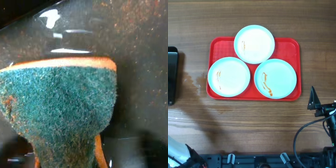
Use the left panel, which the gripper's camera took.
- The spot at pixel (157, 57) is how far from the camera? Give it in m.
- Roughly 0.096 m
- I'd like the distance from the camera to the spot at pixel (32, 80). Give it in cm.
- Roughly 7.2 cm
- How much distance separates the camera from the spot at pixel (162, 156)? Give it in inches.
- Roughly 2.6 in
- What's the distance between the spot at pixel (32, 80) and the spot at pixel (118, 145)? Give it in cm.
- Roughly 7.6 cm
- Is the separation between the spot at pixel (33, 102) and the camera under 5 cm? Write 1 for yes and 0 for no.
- 0
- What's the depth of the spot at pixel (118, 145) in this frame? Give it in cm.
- Roughly 10.7 cm
